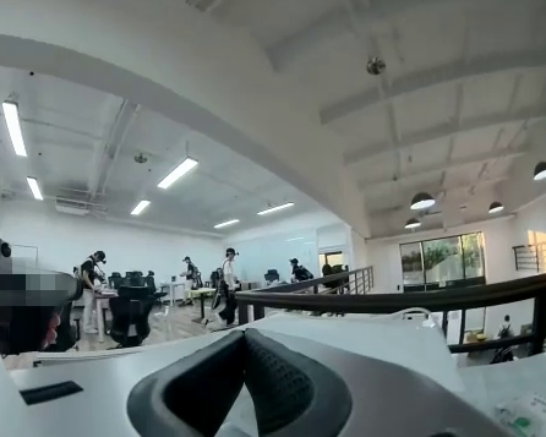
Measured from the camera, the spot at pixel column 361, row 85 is 2.6 m away.
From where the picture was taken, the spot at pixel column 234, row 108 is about 1.3 m away.
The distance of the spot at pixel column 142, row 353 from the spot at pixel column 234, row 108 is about 1.5 m.
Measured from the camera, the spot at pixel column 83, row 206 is 3.7 m away.
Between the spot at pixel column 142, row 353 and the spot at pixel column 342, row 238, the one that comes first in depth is the spot at pixel column 142, row 353.
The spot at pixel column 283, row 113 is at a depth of 2.0 m.
